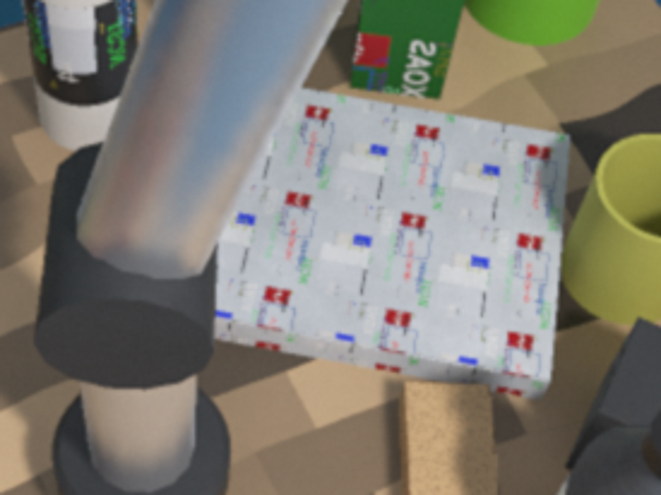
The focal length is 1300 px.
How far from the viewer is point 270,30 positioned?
35.2cm

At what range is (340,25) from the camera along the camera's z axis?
830mm

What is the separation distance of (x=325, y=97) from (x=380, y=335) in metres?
0.164

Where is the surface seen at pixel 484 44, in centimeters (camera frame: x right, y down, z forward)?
(9.6, -12.7, 83.2)

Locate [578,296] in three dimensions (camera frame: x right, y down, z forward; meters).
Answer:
(0.136, 0.027, 0.723)

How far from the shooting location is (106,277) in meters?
0.446

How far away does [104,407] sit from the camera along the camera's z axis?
0.535 m

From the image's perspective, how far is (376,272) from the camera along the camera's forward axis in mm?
699

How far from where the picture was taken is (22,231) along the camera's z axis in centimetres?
71.7

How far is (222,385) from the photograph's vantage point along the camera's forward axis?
0.674 m

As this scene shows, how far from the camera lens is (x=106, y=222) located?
0.436 metres
